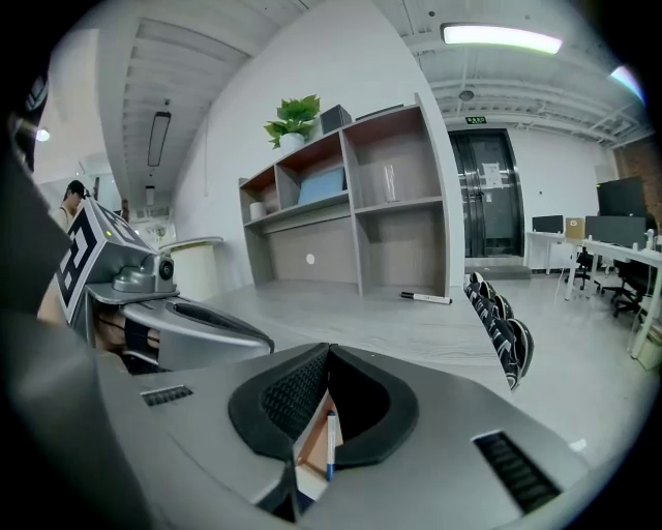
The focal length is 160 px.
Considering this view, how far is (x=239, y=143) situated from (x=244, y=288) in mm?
1038

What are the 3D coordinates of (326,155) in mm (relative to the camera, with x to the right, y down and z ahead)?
(-19, -435, 554)

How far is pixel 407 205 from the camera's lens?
1.225 feet

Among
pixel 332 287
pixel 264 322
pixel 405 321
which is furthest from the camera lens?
pixel 332 287

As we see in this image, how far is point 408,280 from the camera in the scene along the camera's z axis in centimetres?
52.5

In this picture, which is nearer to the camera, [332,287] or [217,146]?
[332,287]

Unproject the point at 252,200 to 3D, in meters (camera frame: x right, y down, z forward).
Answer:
(-0.436, -0.356, 0.783)

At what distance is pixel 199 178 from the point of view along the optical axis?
54.65 inches

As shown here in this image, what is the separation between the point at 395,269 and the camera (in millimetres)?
542

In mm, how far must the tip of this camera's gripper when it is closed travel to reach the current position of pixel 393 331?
245

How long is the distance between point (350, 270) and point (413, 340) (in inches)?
16.23

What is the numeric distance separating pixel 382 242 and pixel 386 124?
395 mm

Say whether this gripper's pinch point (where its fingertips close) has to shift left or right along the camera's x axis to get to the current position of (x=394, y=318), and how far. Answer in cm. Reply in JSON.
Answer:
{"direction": "right", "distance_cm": 15.6}

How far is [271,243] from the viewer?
862 mm

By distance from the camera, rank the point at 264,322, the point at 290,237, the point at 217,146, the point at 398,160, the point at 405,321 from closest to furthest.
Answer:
1. the point at 405,321
2. the point at 264,322
3. the point at 398,160
4. the point at 290,237
5. the point at 217,146

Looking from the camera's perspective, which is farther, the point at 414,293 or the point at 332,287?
the point at 332,287

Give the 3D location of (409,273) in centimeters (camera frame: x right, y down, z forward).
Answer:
(27.7, 3.4, 51.9)

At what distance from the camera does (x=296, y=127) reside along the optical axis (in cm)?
50.2

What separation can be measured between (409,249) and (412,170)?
0.270m

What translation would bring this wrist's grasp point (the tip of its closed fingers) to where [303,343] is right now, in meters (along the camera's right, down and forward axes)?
(-0.049, 0.109, 0.191)

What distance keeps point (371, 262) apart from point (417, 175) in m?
0.344

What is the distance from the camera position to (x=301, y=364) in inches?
2.98

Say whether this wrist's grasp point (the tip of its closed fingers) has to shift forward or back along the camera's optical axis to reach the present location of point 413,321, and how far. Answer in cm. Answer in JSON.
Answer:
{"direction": "forward", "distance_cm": 20.8}

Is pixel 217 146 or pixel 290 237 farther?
pixel 217 146

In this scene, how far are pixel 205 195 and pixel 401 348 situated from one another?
6.657 feet

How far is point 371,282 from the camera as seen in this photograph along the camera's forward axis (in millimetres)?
573

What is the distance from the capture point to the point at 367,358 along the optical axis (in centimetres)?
8.6
